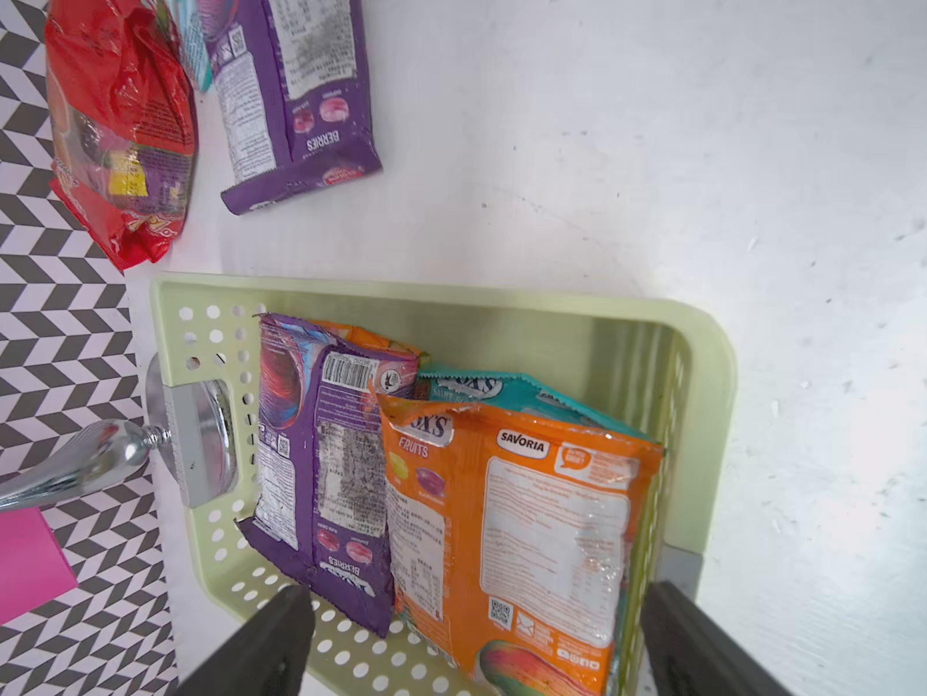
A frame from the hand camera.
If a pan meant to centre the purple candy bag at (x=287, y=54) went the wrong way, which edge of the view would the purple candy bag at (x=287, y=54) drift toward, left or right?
left
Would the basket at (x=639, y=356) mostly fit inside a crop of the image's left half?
no
